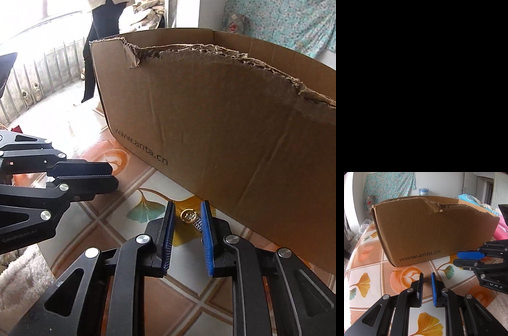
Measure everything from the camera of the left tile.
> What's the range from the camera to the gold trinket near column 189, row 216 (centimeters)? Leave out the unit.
13.9
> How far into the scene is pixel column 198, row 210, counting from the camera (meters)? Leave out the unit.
0.143
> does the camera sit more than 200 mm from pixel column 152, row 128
Nope
